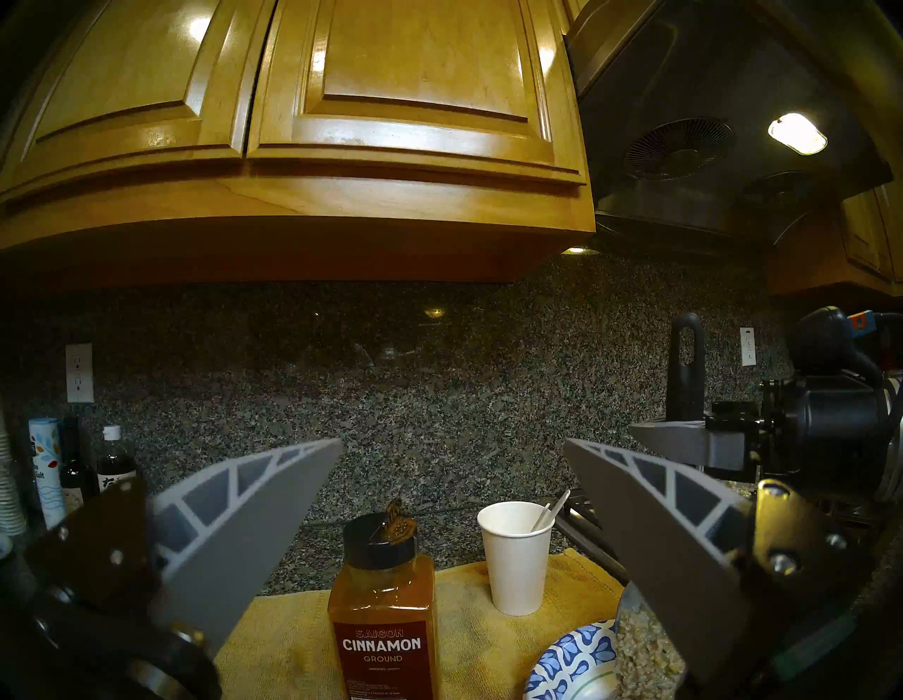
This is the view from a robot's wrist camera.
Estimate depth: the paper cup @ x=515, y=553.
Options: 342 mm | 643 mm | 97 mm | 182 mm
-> 342 mm
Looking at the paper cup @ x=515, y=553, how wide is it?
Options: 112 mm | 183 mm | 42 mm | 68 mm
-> 68 mm
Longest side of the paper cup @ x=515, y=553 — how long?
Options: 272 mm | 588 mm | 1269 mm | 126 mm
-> 126 mm
